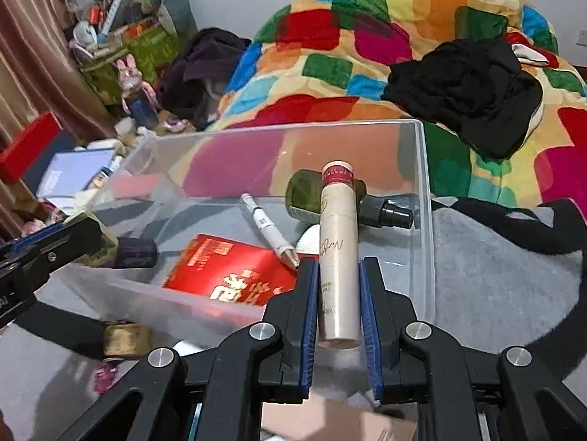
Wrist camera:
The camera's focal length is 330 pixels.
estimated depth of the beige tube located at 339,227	0.129 m
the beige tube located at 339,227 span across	0.014 m
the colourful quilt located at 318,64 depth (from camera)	0.661 m
